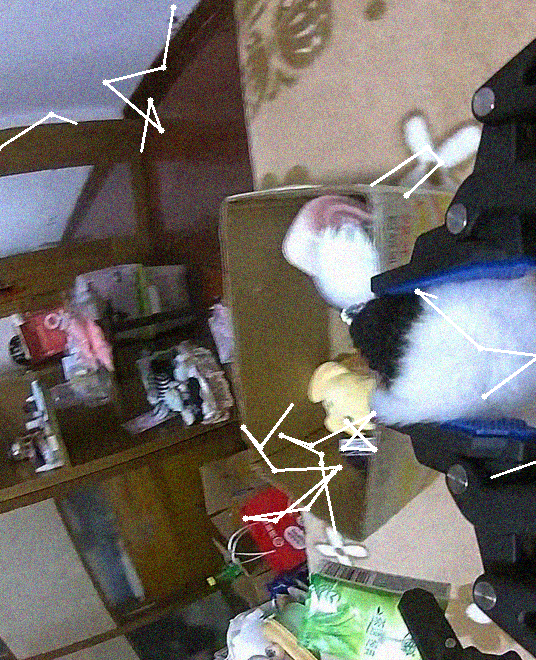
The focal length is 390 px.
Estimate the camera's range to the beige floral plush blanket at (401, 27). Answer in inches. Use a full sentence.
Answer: The camera depth at the beige floral plush blanket at (401, 27) is 9.0 inches.
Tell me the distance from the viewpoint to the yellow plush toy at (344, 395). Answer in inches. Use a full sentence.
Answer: The estimated depth of the yellow plush toy at (344, 395) from the camera is 13.0 inches.
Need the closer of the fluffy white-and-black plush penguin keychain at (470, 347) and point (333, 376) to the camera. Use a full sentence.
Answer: From the camera's viewpoint, the closer of the fluffy white-and-black plush penguin keychain at (470, 347) and point (333, 376) is the fluffy white-and-black plush penguin keychain at (470, 347).
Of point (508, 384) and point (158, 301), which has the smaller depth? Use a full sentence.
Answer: In the comparison between point (508, 384) and point (158, 301), the closer to the camera is point (508, 384).
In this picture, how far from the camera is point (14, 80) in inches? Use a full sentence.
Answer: In this image, the depth of point (14, 80) is roughly 45.2 inches.
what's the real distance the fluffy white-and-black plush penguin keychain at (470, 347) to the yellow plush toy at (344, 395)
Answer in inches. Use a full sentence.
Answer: A string stretched from the fluffy white-and-black plush penguin keychain at (470, 347) to the yellow plush toy at (344, 395) would measure 10.1 inches.
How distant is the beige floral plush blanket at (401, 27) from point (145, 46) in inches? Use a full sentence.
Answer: Going straight from point (145, 46) to the beige floral plush blanket at (401, 27) covers 59.7 inches.
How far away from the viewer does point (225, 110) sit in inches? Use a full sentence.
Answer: The camera's distance to point (225, 110) comes out to 49.7 inches.
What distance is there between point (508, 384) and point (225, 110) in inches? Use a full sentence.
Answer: As the crow flies, point (508, 384) to point (225, 110) is 57.0 inches.
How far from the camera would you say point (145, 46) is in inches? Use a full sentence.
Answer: The distance between the lens and point (145, 46) is 49.5 inches.
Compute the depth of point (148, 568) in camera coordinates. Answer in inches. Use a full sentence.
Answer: The camera is separated from point (148, 568) by 52.5 inches.
